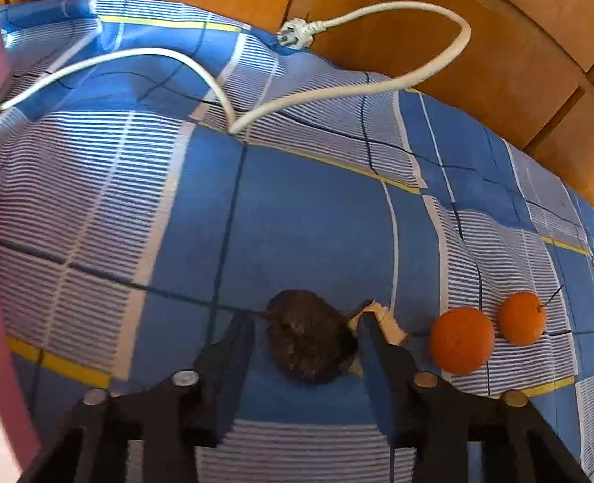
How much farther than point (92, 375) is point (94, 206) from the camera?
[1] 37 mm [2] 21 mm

[1]

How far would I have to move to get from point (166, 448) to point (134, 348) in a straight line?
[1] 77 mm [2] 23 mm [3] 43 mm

[1]

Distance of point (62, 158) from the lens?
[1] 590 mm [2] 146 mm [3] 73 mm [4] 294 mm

[2]

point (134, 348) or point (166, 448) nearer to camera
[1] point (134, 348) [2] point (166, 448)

[2]

